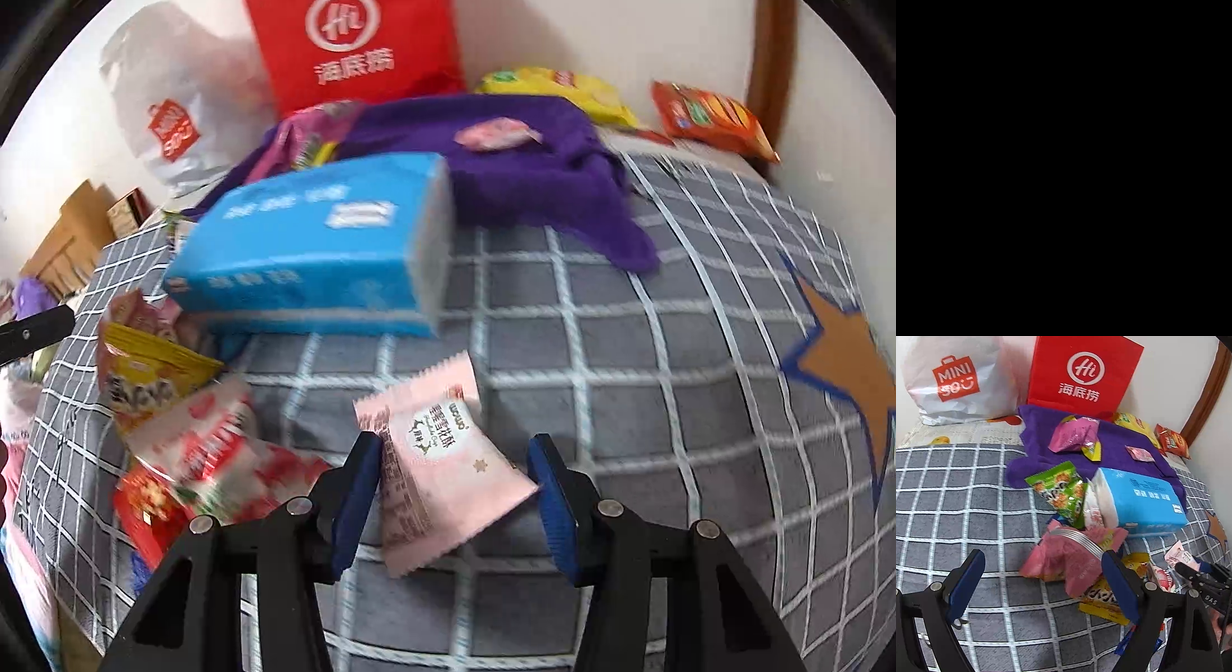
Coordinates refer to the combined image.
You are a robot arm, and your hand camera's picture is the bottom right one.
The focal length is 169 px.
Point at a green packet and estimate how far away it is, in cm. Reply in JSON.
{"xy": [1060, 491], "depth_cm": 20.2}
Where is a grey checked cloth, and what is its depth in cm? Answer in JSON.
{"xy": [936, 508], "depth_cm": 18.9}
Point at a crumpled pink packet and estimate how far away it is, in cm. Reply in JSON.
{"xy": [1062, 563], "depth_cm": 14.8}
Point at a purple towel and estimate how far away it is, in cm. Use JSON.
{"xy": [1114, 453], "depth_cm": 33.6}
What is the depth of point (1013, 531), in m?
0.20
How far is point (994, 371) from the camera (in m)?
0.23
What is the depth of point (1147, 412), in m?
0.46
